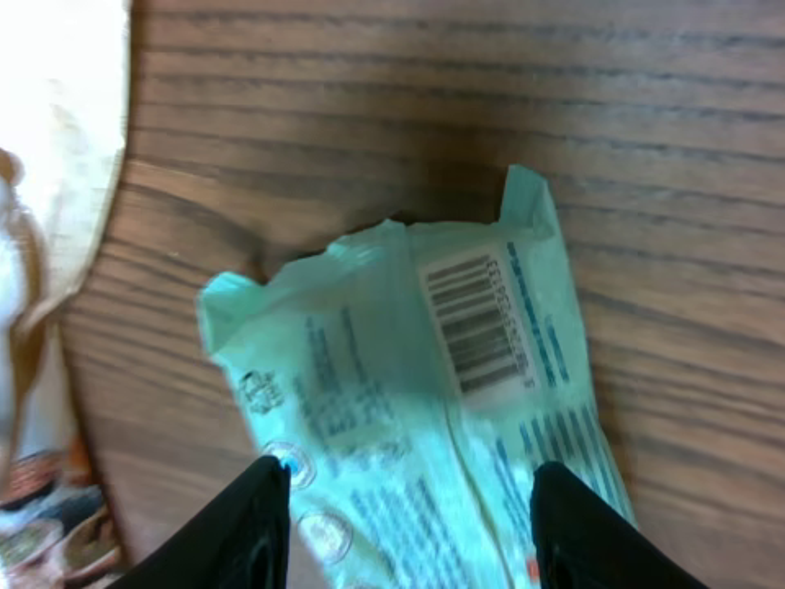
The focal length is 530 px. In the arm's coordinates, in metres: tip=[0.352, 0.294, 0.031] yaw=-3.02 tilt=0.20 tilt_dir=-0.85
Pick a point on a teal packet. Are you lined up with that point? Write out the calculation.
Teal packet: at (401, 357)
Spot straight below the gripper: (432, 437)
Gap right in the picture ≈ -0.007 m
Gap up in the picture ≈ 0.017 m
Picture right, in the arm's axes = (cos(yaw), sin(yaw)) = (cos(-3.02), sin(-3.02)) = (-0.993, -0.121)
Picture up, in the arm's axes = (-sin(yaw), cos(yaw)) = (0.121, -0.993)
Move = gap right × picture right + gap up × picture up = -0.007 × (-0.993, -0.121) + 0.017 × (0.121, -0.993) = (0.009, -0.016) m
New position = tip + move = (0.352, 0.294) + (0.009, -0.016) = (0.361, 0.278) m
Distance to move = √(0.009² + (-0.016)²) = 0.018 m
Lined up (within 0.02 m)? 0.018 < 0.02, so yes
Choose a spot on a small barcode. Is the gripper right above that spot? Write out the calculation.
Small barcode: at (466, 285)
Spot straight below the gripper: (432, 437)
Gap right in the picture ≈ 0.006 m
Gap up in the picture ≈ 0.032 m
Picture right, in the arm's axes = (cos(yaw), sin(yaw)) = (cos(-3.02), sin(-3.02)) = (-0.993, -0.121)
Picture up, in the arm's axes = (-sin(yaw), cos(yaw)) = (0.121, -0.993)
Move = gap right × picture right + gap up × picture up = 0.006 × (-0.993, -0.121) + 0.032 × (0.121, -0.993) = (-0.002, -0.033) m
New position = tip + move = (0.352, 0.294) + (-0.002, -0.033) = (0.350, 0.261) m
Distance to move = √((-0.002)² + (-0.033)²) = 0.033 m
Lined up (within 0.02 m)? 0.033 ≥ 0.02, so no
